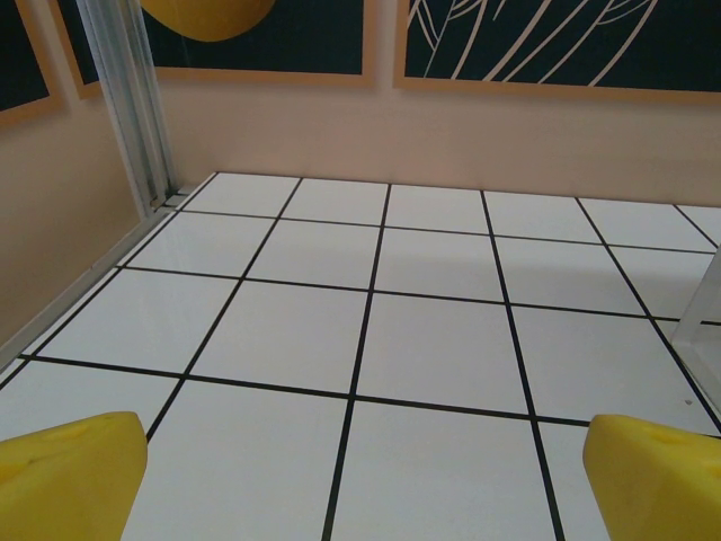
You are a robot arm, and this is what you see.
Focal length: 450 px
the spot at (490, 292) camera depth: 334 millimeters
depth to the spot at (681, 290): 340 millimeters
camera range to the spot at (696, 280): 351 millimeters
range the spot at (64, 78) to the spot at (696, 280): 555 millimeters
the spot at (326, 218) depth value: 425 millimeters
